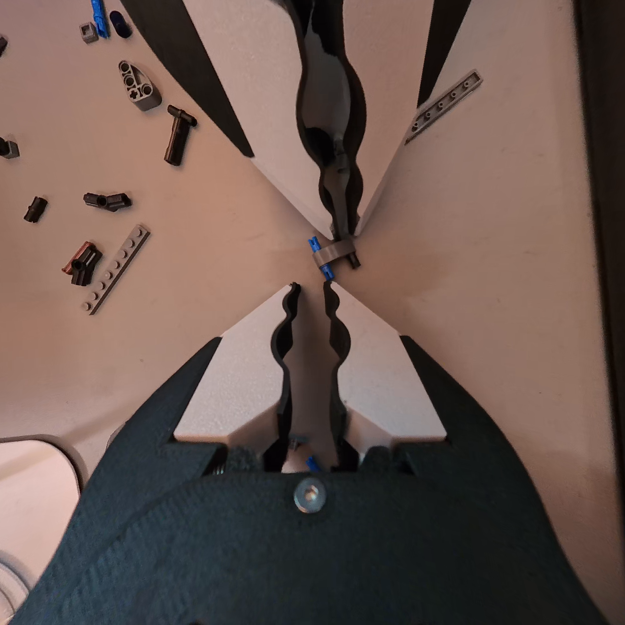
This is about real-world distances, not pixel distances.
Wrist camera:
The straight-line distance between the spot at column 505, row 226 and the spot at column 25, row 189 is 0.289 metres.
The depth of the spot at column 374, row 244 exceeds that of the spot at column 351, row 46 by 0.077 metres.
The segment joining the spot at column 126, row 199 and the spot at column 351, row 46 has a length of 0.147 metres.
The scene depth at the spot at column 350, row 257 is 0.148 metres.
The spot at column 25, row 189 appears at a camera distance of 0.164 metres.
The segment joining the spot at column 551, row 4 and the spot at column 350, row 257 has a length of 0.166 metres.
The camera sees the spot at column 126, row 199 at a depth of 0.156 metres.
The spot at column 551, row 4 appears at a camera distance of 0.137 metres.
